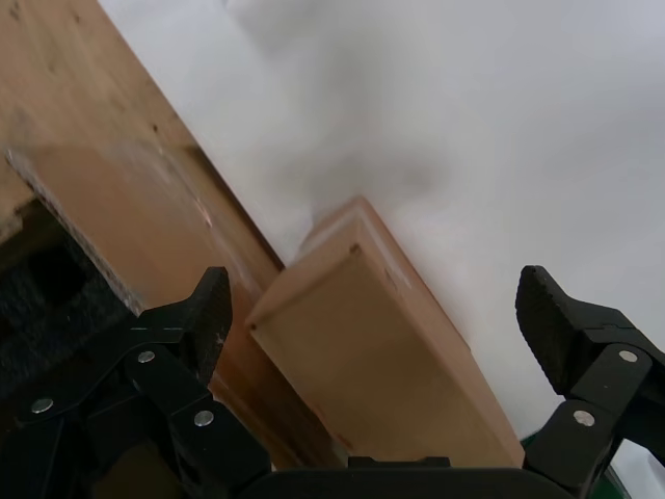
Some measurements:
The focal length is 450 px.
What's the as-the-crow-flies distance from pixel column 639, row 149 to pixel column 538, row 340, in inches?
8.8
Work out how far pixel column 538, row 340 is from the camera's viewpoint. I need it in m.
0.143
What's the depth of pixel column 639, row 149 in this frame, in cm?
29.3
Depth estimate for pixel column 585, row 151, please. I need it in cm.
29.4
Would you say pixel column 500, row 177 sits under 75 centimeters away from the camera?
yes
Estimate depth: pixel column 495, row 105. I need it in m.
0.288
